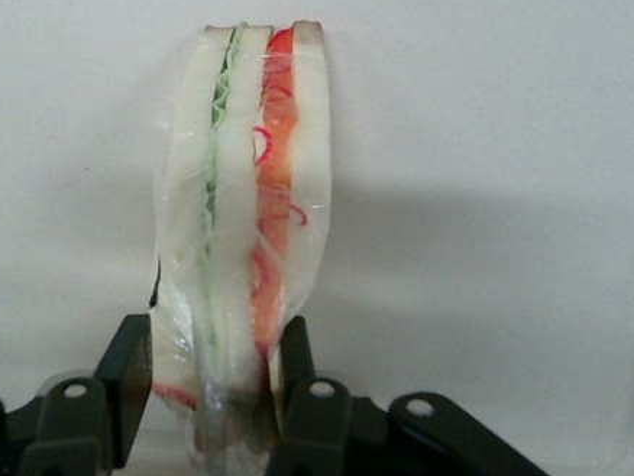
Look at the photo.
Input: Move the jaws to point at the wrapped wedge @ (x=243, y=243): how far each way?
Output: Right: 0.8 cm and up: 3.2 cm
